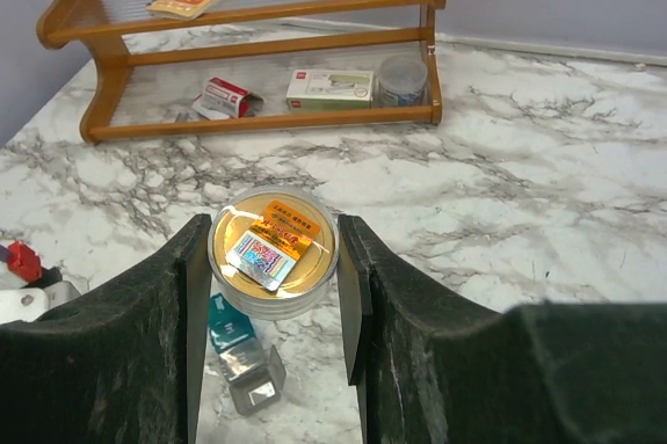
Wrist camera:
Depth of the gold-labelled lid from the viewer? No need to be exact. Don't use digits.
one hundred thirty-one millimetres
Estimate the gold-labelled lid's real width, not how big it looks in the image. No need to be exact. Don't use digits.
thirty-six millimetres
